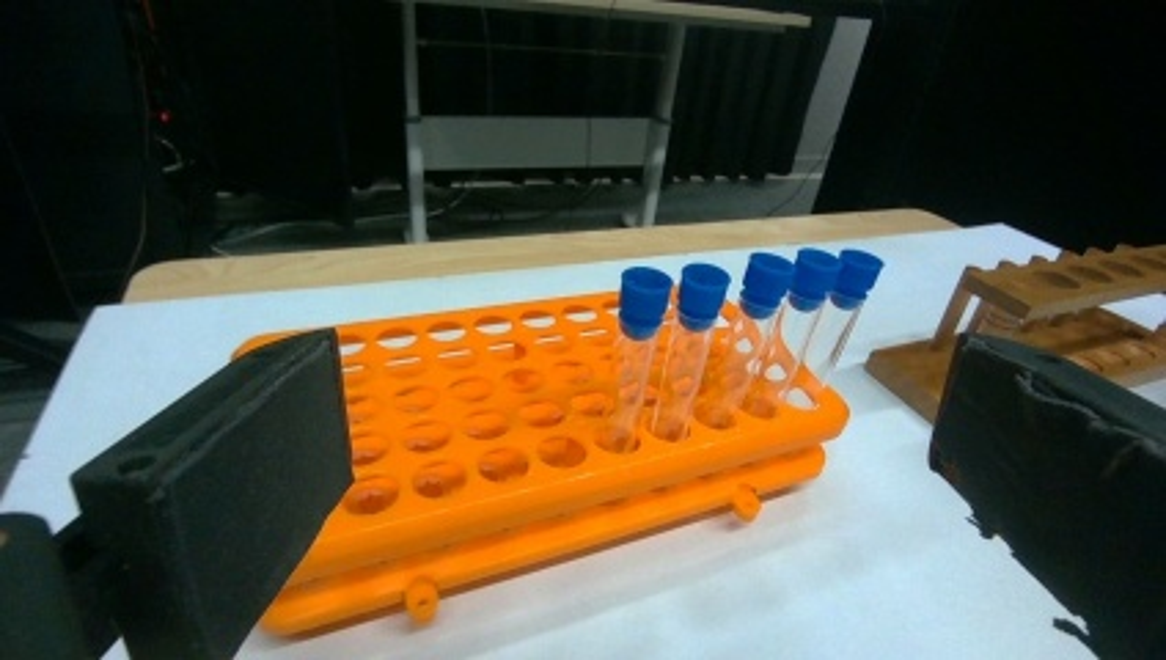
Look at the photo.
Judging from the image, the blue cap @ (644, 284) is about 0.023 m long.
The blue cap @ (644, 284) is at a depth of 0.194 m.
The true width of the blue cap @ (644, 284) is 0.016 m.
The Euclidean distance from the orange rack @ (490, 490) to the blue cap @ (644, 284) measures 0.086 m.
